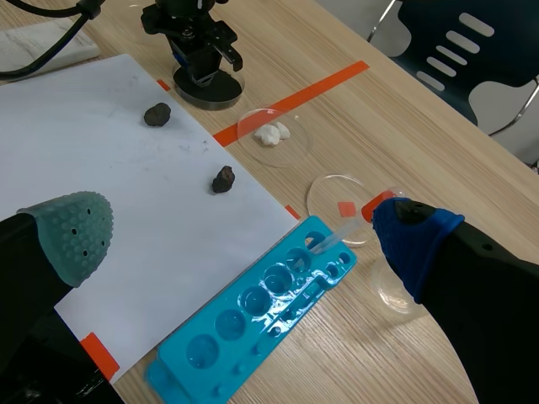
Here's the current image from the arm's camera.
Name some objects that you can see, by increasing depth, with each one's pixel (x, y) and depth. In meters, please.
blue test tube rack: [206, 360]; 0.207 m
white paper sheet: [189, 219]; 0.311 m
dark rock: [224, 180]; 0.324 m
clear petri dish: [391, 289]; 0.329 m
white marble slab: [19, 47]; 0.343 m
dark rock: [157, 115]; 0.343 m
clear petri dish: [335, 199]; 0.372 m
white cotton ball: [269, 135]; 0.378 m
clear petri dish: [290, 151]; 0.389 m
white cotton ball: [285, 133]; 0.394 m
clear petri dish: [226, 88]; 0.407 m
black chair: [456, 46]; 0.917 m

